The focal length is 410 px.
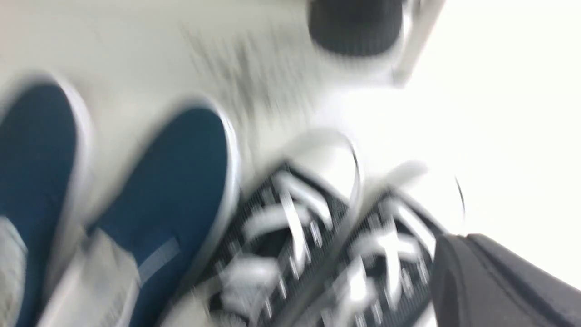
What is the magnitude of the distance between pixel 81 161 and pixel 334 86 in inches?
10.23

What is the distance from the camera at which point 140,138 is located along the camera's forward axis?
1.354 ft

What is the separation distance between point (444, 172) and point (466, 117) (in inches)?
2.67

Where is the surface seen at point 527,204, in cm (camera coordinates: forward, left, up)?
(39.8, -22.7, -3.7)

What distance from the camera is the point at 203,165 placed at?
0.364m

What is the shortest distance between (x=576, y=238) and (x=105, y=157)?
45.6 cm

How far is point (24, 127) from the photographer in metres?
0.388

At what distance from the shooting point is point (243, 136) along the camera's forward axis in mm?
418

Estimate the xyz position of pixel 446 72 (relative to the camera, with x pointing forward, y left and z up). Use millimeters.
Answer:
(444, -167, 101)

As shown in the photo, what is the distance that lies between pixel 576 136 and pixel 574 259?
0.128 metres

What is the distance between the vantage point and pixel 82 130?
0.393 metres

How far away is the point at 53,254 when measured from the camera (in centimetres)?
35.8

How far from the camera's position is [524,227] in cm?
39.0

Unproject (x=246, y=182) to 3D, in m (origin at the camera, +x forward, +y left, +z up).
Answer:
(0.396, 0.043, -0.016)

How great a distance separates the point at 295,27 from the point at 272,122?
0.386 feet

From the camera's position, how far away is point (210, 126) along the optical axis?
0.382 metres

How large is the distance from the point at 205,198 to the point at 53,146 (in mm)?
155

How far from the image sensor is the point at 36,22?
440 millimetres
